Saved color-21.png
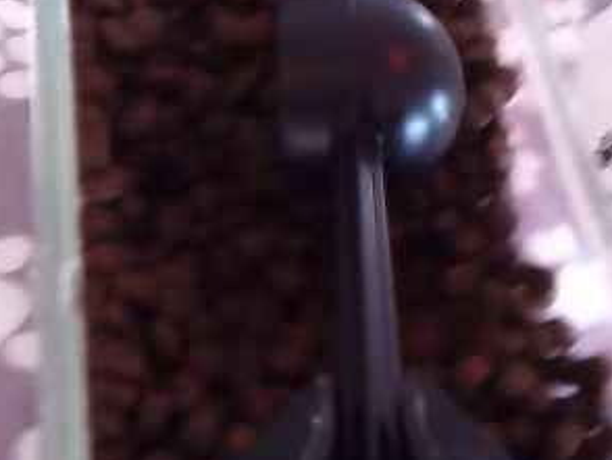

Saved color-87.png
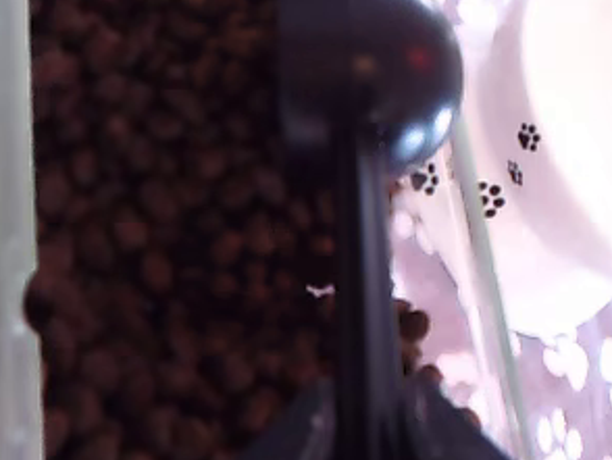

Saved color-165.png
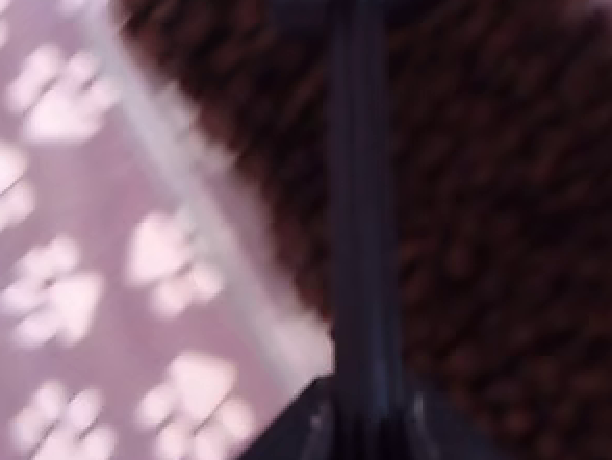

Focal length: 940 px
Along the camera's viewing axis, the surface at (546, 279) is 0.212 m out.
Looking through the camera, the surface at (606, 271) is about 0.207 m away.
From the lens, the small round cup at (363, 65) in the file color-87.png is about 0.161 m away.
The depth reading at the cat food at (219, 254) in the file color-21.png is 0.193 m.
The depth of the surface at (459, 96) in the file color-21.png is 0.189 m.
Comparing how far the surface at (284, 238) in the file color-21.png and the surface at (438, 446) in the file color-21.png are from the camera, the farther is the surface at (284, 238) in the file color-21.png.
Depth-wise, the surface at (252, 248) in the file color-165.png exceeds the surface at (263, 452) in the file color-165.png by 0.168 m.
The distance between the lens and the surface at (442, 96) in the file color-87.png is 0.170 m.
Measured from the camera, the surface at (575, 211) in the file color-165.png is 0.211 m away.
